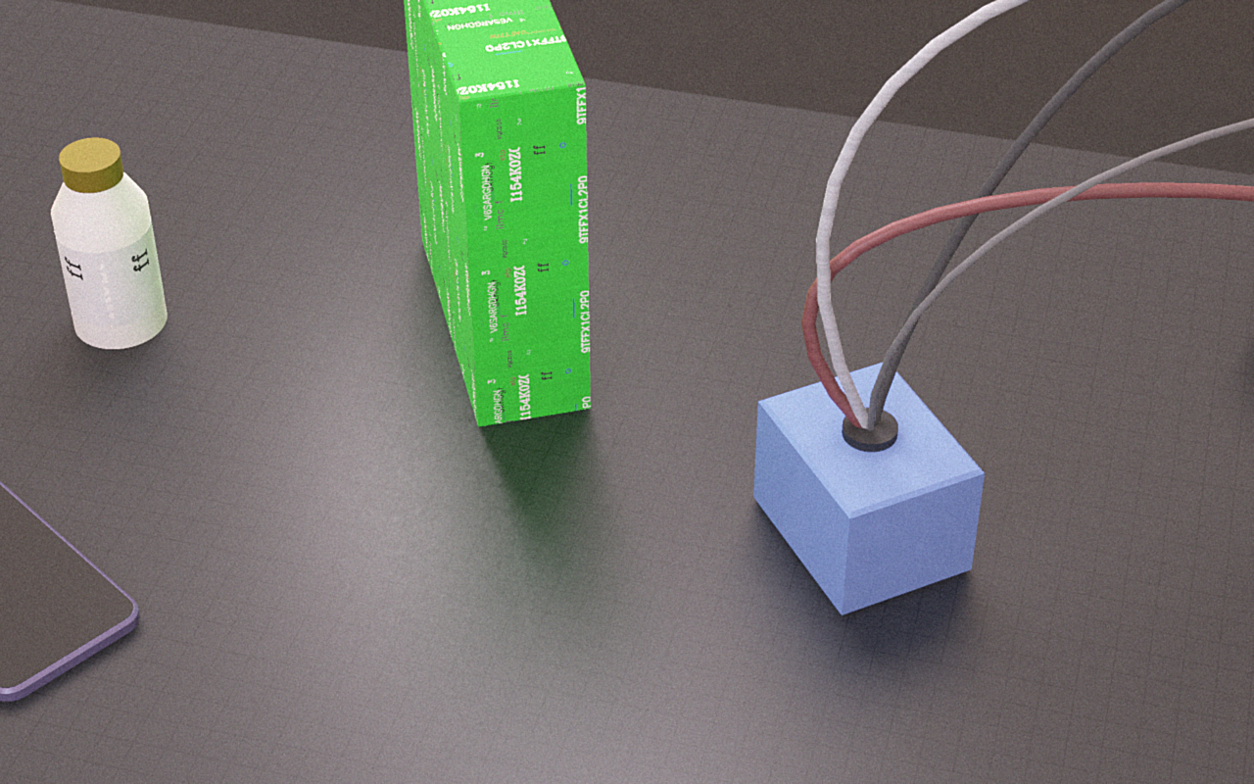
Operator: The spot at [937, 117] and the bottle located at [107, 248]: which is further from the camera?
Robot: The spot at [937, 117].
Operator: I'd like the distance from the camera to the spot at [1025, 704].
Robot: About 39.2 inches.
Operator: Can you measure the spot at [561, 188] to the box located at [505, 199]?
Robot: About 1.1 inches.
Operator: Estimate depth: the box located at [505, 199].
Robot: About 41.2 inches.
